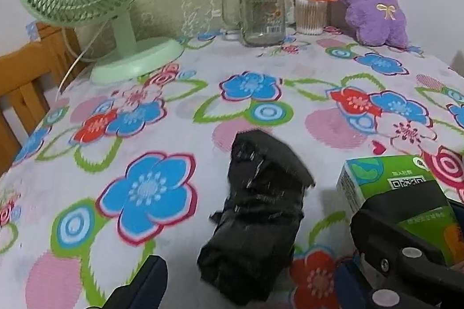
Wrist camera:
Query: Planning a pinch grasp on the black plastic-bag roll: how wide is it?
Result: Approximately 1.7 inches.
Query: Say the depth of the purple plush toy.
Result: Approximately 15.0 inches.
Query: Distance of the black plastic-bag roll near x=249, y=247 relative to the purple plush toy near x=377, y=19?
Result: Approximately 18.9 inches.
